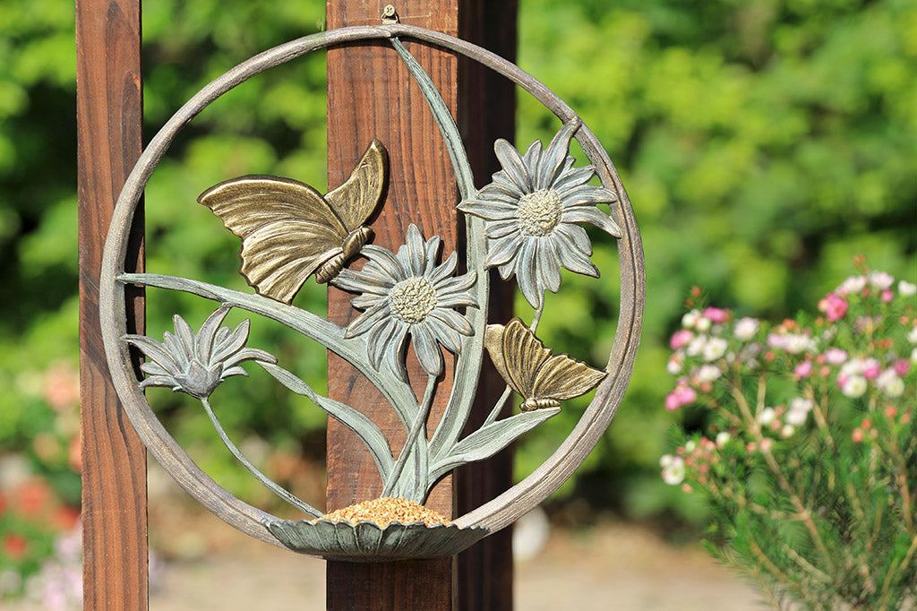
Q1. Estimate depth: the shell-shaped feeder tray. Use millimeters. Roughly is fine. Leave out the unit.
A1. 708

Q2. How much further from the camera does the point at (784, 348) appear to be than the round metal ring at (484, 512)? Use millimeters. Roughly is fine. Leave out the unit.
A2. 229

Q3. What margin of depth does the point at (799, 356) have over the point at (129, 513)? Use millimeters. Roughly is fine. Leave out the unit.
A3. 204

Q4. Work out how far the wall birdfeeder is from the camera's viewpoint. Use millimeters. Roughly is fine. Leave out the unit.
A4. 766

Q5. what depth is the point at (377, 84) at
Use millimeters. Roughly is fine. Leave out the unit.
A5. 781

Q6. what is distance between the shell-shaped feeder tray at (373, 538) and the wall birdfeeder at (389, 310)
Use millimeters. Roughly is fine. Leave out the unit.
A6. 132

